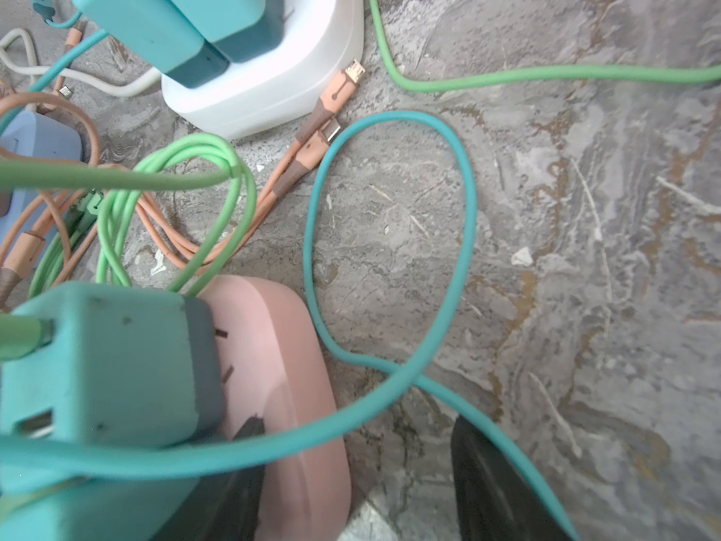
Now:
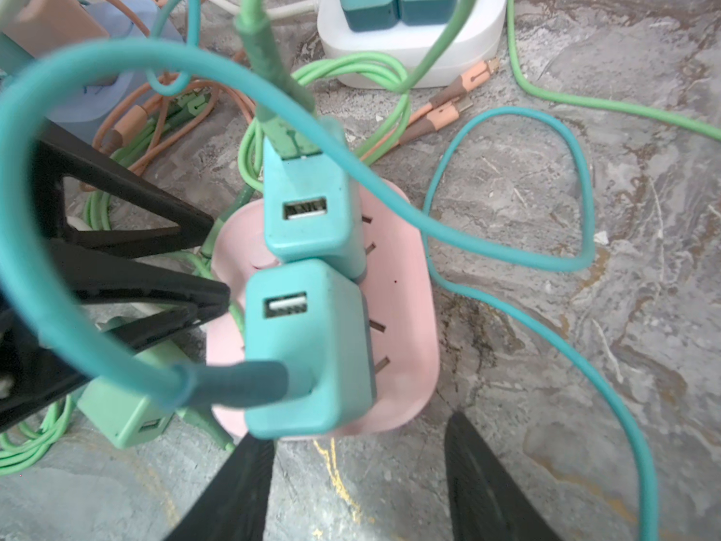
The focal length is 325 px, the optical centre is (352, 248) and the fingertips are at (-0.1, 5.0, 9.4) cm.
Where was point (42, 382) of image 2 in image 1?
out of view
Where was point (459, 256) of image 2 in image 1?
[364, 318]
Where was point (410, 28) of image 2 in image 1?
[243, 64]
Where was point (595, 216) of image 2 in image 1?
[508, 231]
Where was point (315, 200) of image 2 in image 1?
[45, 413]
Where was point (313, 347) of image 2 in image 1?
out of view
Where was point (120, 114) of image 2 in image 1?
[7, 249]
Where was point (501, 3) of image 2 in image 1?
out of view
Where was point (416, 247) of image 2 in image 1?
[273, 359]
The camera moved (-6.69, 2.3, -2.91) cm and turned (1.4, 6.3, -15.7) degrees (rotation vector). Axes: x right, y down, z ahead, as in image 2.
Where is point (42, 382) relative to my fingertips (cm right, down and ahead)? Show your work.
Same point in image 1: out of view, so can't triangulate
Depth ≈ 10.4 cm
Right of the camera ≈ -9.9 cm
Down from the camera ≈ 4.0 cm
From the fingertips = (right, down, depth) - fingertips = (-9.9, 4.0, 10.4) - (-0.1, 5.0, 9.4) = (-9.8, -1.0, 1.0) cm
Between the fingers? no
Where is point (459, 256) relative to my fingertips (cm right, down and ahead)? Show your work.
Same point in image 1: (364, 318)
Lens distortion: small
Corrected for the turn = (364, 318) rotated by (-1.4, -6.3, 15.7) degrees = (308, 322)
Shift in x = 308 - 459 = -151 px
Pixels from centre = 308 - 352 = -44 px
Depth = (focal length × move right - pixels from centre × move ahead) / shift = (325 × (-6.69) - (-44) × (-2.91)) / (-151) = (-2174.25 - 128.04) / (-151) = -2302.29 / (-151) = 15.2 cm
Right of the camera = (x - centre x) × depth / focal length = (459 - 352) × 15.2 / 325 = 5.0 cm
Down from the camera = (y - centre y) × depth / focal length = (256 - 248) × 15.2 / 325 = 0.4 cm
From the fingertips = (right, down, depth) - fingertips = (5.0, 0.4, 15.2) - (-0.1, 5.0, 9.4) = (5.1, -4.6, 5.8) cm
Between the fingers? no
